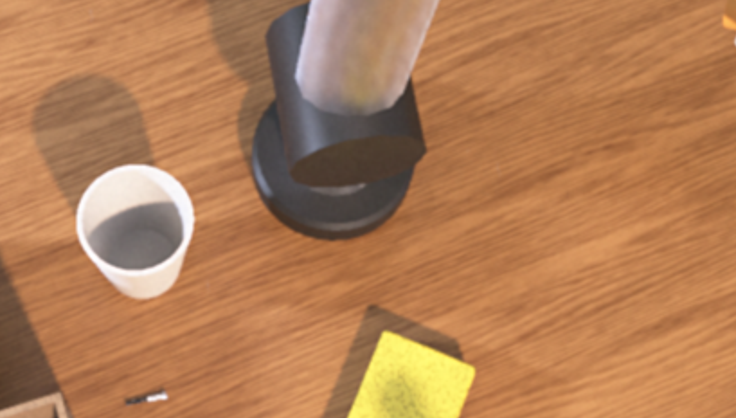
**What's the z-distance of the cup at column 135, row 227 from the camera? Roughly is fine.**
46 inches.

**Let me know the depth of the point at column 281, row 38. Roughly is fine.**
41 inches.

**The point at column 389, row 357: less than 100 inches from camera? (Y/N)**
Y.

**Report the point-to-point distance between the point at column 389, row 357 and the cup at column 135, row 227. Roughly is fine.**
9 inches.

